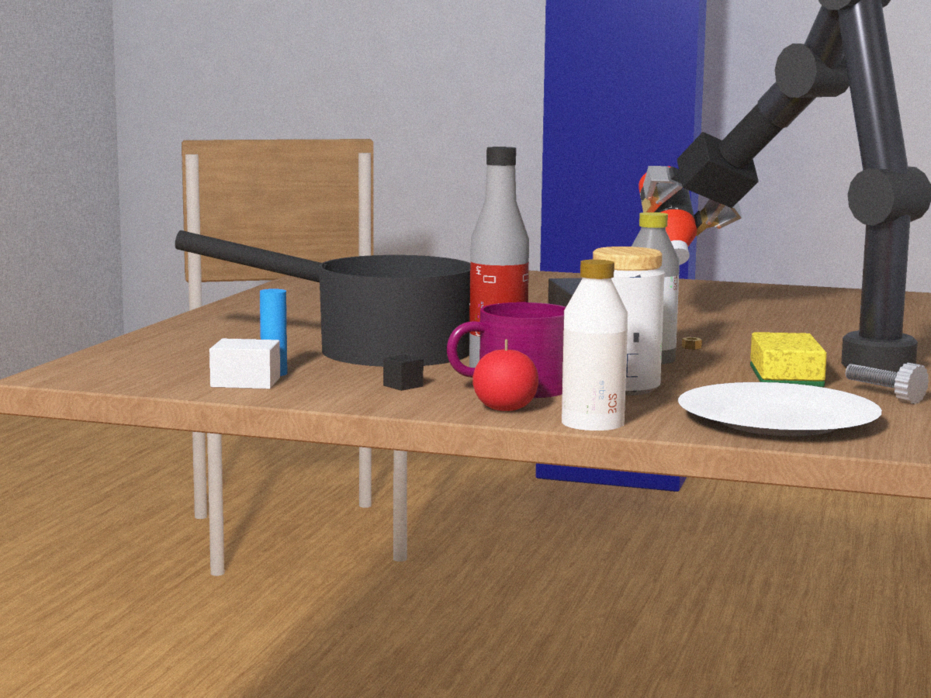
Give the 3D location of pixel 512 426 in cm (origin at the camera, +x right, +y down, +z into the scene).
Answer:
(4.2, 7.0, 135.8)

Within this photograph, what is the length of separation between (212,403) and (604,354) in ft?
1.234

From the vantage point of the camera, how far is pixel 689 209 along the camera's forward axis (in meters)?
1.822

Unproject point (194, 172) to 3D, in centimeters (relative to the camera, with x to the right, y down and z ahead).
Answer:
(-58.6, -38.1, 328.8)

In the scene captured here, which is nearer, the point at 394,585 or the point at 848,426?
the point at 848,426

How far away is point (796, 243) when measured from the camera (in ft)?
12.744

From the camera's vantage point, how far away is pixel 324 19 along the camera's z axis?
14.748 ft

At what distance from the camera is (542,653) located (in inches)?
106.85

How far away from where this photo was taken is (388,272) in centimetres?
174.2

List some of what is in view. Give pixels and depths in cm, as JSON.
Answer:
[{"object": "nut", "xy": [691, 343], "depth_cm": 170.4}, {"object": "cylinder", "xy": [275, 321], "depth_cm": 153.6}]

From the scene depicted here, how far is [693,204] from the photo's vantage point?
3592mm

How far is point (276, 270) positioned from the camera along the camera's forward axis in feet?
5.502

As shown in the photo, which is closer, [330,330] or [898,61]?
[330,330]

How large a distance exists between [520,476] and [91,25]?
214.8 cm

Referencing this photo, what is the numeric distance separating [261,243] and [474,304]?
1.877 meters

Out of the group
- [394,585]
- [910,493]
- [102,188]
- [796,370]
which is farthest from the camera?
[102,188]

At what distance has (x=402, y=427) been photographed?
4.532 feet
